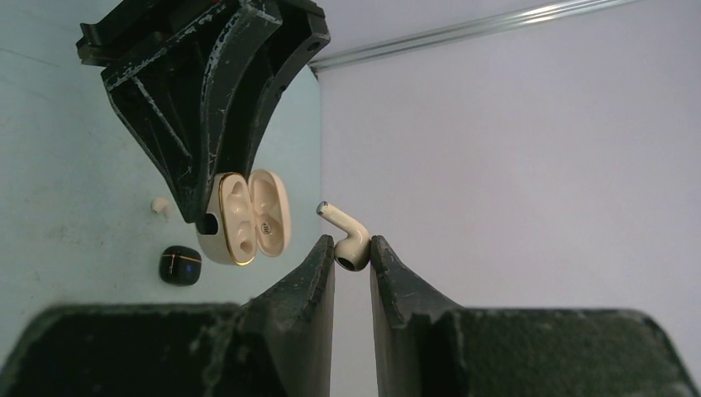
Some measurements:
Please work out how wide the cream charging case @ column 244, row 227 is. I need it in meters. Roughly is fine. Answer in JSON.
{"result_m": 0.05}
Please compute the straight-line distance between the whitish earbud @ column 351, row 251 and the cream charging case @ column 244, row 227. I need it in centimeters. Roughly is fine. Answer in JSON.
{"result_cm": 9}
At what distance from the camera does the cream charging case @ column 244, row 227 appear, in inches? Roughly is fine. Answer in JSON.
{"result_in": 8}
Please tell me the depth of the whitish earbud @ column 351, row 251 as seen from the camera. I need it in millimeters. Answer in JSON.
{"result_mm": 136}
